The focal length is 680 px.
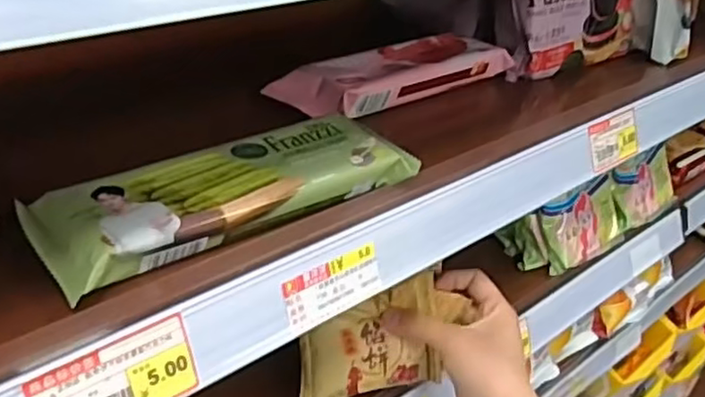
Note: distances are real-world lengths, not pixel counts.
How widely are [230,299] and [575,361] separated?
0.603 metres

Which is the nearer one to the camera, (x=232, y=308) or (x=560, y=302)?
(x=232, y=308)

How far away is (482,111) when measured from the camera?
571 millimetres

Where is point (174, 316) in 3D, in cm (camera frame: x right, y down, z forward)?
(-8.1, 5.3, 30.6)

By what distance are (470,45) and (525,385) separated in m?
0.279

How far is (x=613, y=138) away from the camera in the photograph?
20.82 inches

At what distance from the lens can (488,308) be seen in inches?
19.81

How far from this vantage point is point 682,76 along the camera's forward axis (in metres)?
0.639

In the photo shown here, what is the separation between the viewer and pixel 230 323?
1.062ft

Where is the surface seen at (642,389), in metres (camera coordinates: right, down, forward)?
(0.535, 0.352, 1.247)

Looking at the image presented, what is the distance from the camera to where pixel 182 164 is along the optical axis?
0.359 meters

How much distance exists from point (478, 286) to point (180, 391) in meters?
0.272

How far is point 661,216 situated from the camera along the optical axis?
2.570 feet

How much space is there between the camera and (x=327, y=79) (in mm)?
471

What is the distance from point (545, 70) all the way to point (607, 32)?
0.294 feet

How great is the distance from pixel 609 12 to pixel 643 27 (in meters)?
0.058

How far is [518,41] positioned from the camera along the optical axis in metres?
0.563

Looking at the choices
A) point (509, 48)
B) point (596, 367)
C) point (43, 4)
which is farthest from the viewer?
point (596, 367)

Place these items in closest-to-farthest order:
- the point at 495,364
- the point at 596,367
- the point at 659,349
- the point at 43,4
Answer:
the point at 43,4
the point at 495,364
the point at 596,367
the point at 659,349

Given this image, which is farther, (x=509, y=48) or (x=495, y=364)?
(x=509, y=48)

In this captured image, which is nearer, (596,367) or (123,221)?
(123,221)

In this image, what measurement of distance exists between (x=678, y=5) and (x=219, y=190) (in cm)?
48.7

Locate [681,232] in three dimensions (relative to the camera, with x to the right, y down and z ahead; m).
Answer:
(0.392, 0.041, 0.806)
